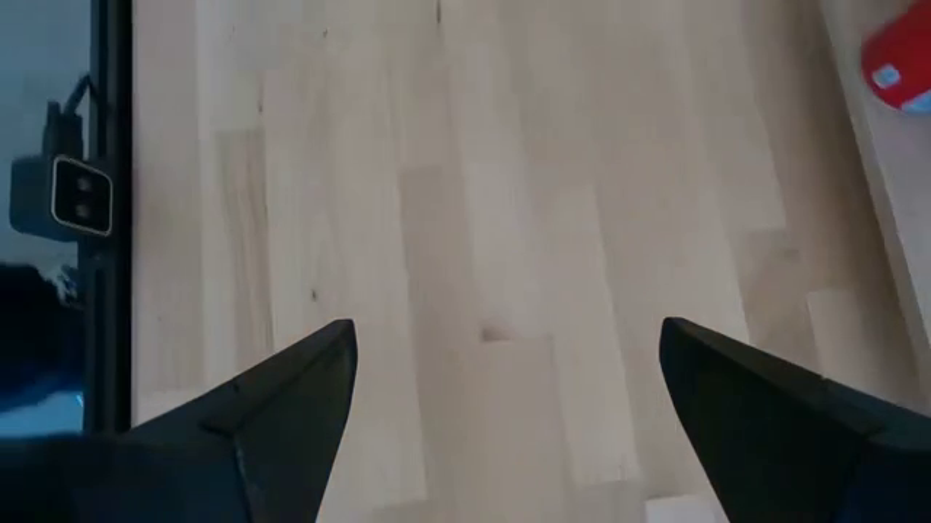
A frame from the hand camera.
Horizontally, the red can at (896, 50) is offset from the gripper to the right.
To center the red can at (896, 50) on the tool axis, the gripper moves 25 centimeters to the right and 8 centimeters up.
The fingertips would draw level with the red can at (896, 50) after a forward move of 22 centimeters.
